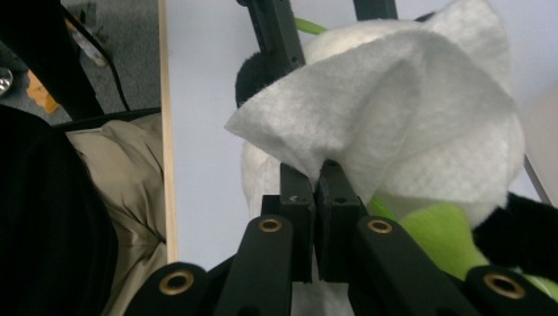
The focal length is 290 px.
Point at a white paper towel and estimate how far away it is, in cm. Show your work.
Pixel: (396, 107)
Opposite edges: (242, 162), (513, 102)
Size in the image = sqrt((513 - 242)^2 + (162 - 102)^2) = 278 px
Physical size: about 10.5 cm
Depth = focal length * physical size / size in the image = 290 * 10.5 / 278 = 11.0 cm
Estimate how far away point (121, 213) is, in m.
0.344
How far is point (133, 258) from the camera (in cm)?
33.7
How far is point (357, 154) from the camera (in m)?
0.104
